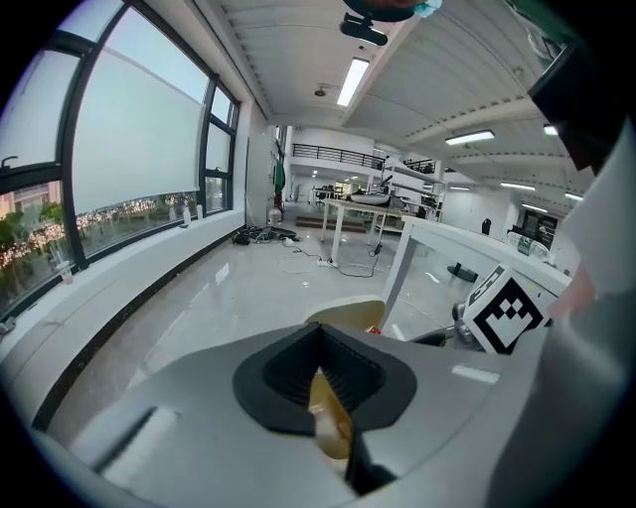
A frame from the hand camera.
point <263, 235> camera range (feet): 7.6
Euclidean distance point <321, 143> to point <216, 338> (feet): 17.2
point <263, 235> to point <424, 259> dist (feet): 9.4
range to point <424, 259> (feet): 8.0
